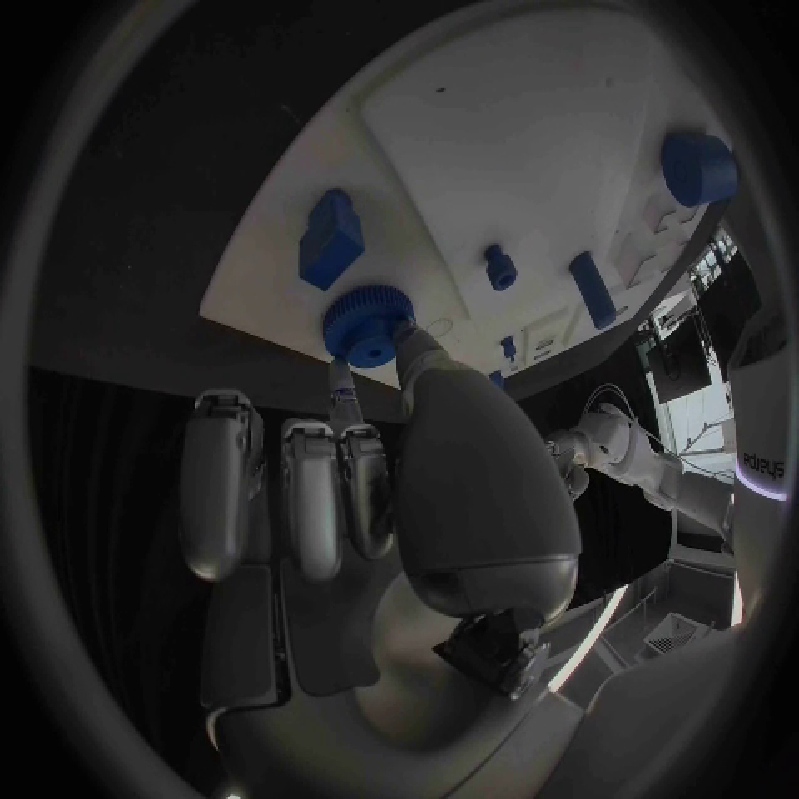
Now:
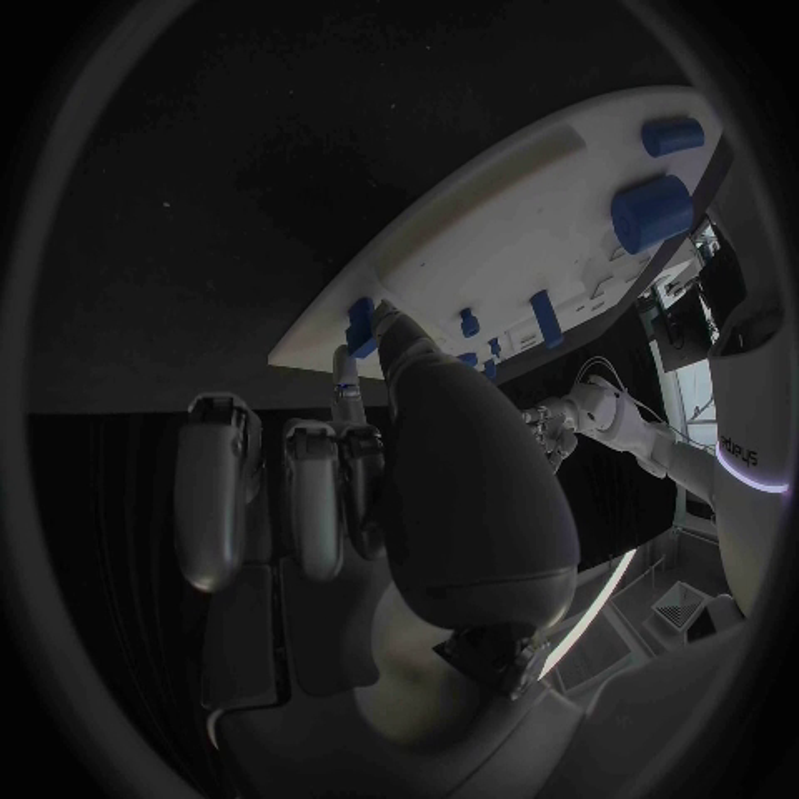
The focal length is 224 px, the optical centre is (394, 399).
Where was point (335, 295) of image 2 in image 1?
[292, 179]
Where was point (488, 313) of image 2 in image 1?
[519, 273]
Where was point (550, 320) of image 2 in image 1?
[596, 289]
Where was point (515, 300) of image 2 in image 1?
[553, 262]
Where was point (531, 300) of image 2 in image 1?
[572, 265]
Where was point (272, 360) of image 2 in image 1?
[208, 309]
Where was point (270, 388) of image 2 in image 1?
[219, 367]
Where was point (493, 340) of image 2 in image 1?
[508, 339]
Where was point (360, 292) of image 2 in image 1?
[333, 183]
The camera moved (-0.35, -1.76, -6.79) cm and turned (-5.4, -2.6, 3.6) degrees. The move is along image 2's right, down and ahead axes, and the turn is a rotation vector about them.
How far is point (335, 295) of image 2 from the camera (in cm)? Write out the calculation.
In image 1: (292, 179)
Lens distortion: too large to triangulate
Estimated depth ≈ 12.5 cm
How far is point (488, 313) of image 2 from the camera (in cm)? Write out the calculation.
In image 1: (519, 273)
Lens distortion: too large to triangulate
Estimated depth ≈ 17.0 cm
